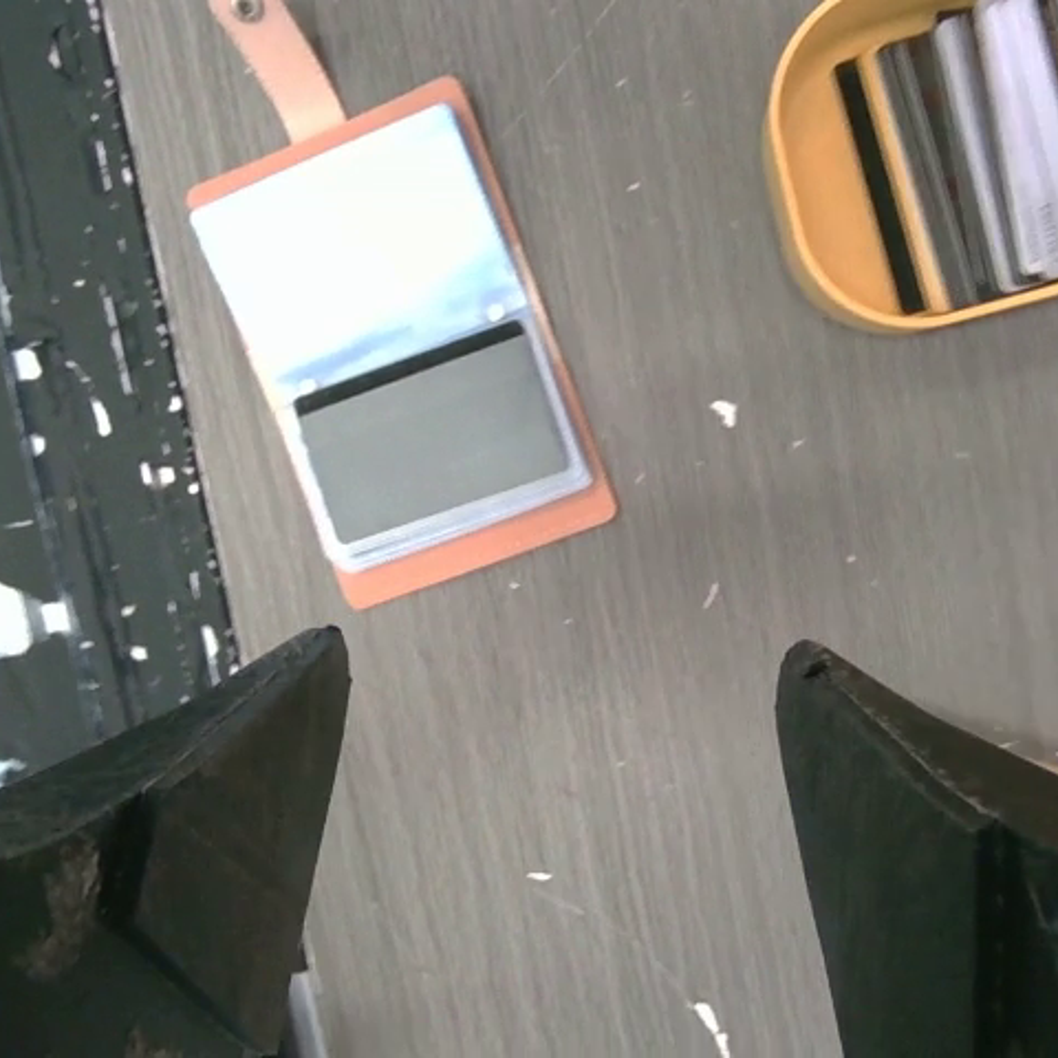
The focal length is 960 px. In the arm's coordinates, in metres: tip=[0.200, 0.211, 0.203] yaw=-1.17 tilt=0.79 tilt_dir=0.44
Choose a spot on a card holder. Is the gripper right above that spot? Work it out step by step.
Card holder: pixel (358, 232)
Where the gripper would land: (587, 546)
Gap right in the image ≈ -0.076 m
Gap up in the image ≈ 0.106 m
Image right, in the arm's axes = (cos(yaw), sin(yaw)) = (cos(-1.17), sin(-1.17)) = (0.390, -0.921)
Image up, in the arm's axes = (-sin(yaw), cos(yaw)) = (0.921, 0.390)
Move = gap right · image right + gap up · image up = -0.076 · (0.390, -0.921) + 0.106 · (0.921, 0.390) = (0.068, 0.111) m
New position = tip + move = (0.200, 0.211) + (0.068, 0.111) = (0.268, 0.322) m
Length of the move = √(0.068² + 0.111²) = 0.130 m
Lined up (within 0.02 m)? 0.130 ≥ 0.02, so no
